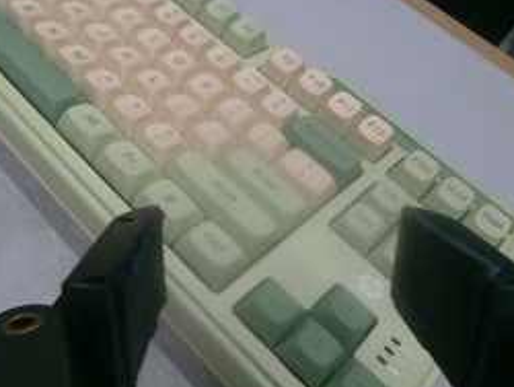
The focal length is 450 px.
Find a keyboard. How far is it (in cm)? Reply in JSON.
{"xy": [134, 85], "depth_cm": 19.5}
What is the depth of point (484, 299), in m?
0.073
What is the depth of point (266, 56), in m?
0.234
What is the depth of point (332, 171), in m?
0.193
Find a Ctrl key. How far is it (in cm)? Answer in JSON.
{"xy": [206, 250], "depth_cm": 15.4}
